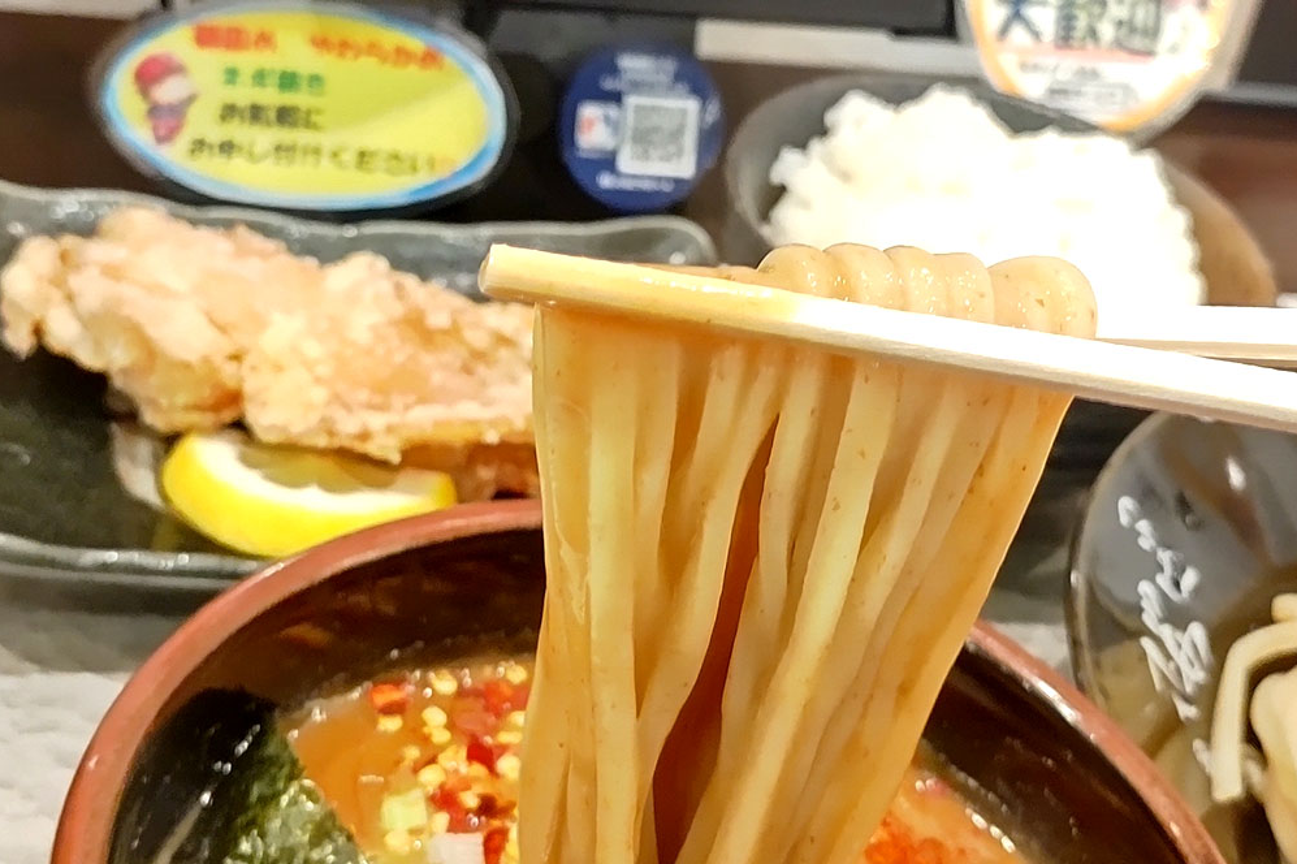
The real-world distance between the lemon wedge near x=288, y=492 and the white rice near x=988, y=195 is approximately 8 inches.
The real-world distance between the spot at x=1149, y=657 and the fried chicken piece near x=284, y=344 is approximately 8 inches.
The real-world distance between the spot at x=37, y=323 and the spot at x=877, y=420 is approximately 9 inches.
From the viewpoint of this photo, the lemon wedge is 17 inches away.
The distance from the camera to the white rice is 21 inches.
The camera's distance to the spot at x=72, y=35 is greater than its distance to the spot at x=877, y=420 by 10 inches.
The camera sees the spot at x=1149, y=657 at a depth of 16 inches.
From where the picture was taken, the fried chicken piece near x=284, y=344 is about 18 inches away.
